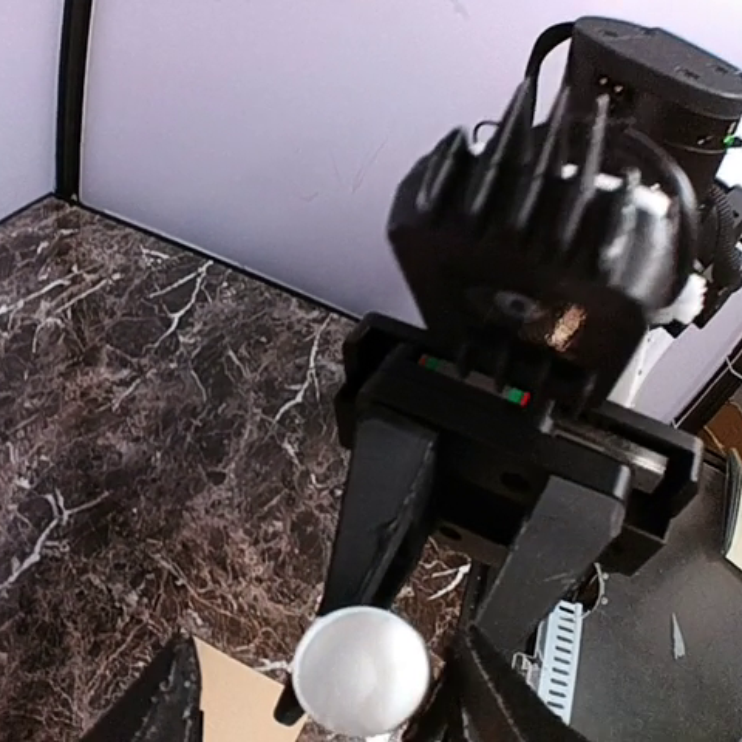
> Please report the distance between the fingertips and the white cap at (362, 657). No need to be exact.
2 cm in a straight line.
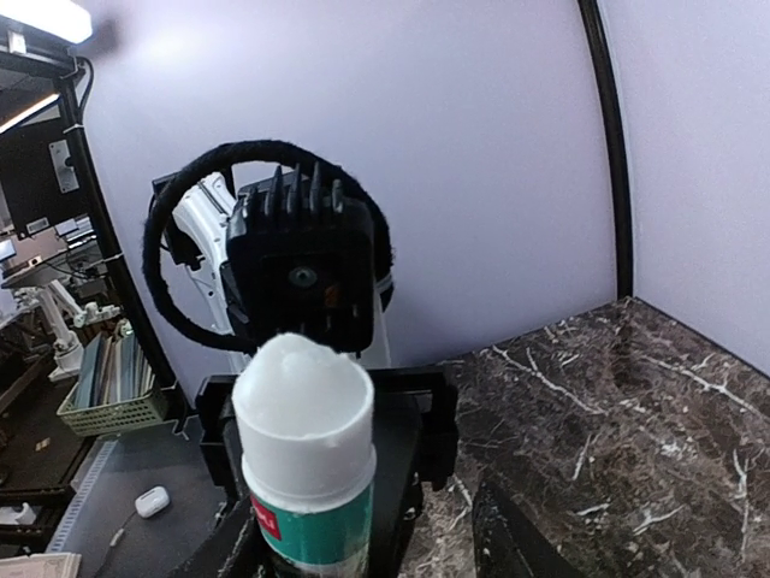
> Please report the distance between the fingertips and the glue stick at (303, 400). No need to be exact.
5 cm in a straight line.
